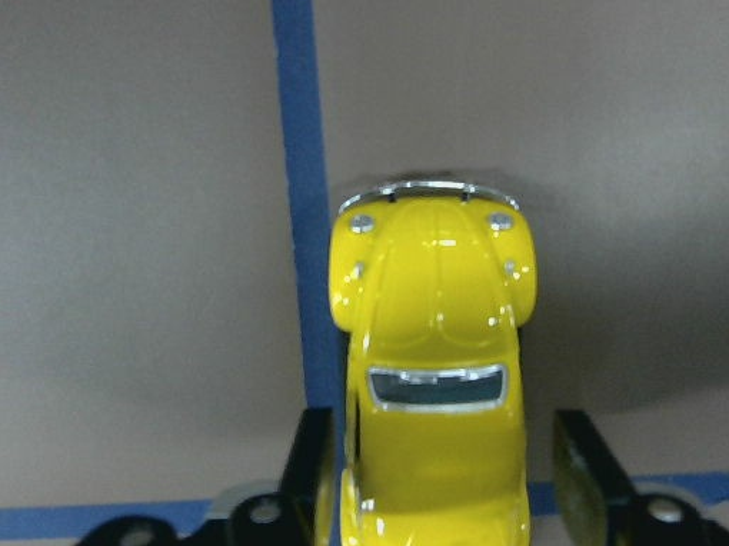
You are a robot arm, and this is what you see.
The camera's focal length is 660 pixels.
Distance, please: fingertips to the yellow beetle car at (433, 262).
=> around 5 cm
